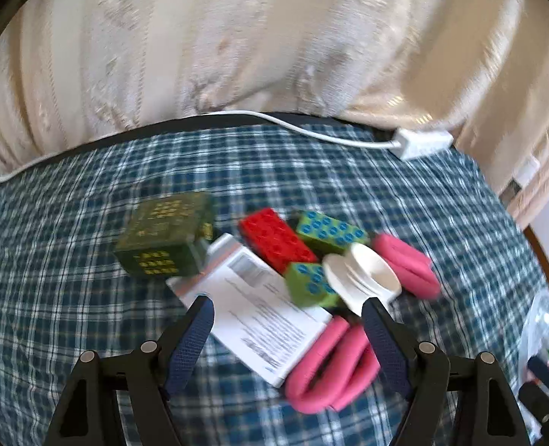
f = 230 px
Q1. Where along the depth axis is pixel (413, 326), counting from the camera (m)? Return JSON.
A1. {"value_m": 0.159}

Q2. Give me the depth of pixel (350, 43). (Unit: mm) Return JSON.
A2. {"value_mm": 206}

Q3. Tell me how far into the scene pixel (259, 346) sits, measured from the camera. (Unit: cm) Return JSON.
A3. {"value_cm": 12.9}

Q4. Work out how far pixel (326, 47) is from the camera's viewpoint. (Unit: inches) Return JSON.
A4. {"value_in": 8.5}

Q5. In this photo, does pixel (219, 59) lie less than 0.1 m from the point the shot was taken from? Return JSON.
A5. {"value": false}

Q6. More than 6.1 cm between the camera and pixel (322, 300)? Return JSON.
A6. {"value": true}

